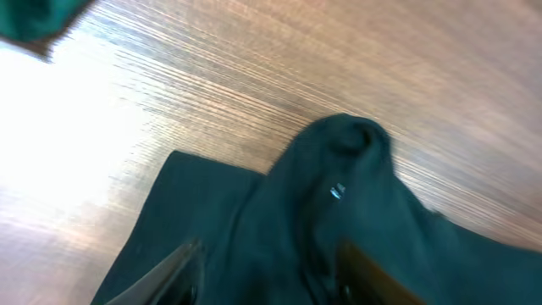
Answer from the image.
Q: How much farther forward along the approach axis is the green garment at pixel (269, 221) than the fingertips? Give it in centimetres.
A: 8.8 cm
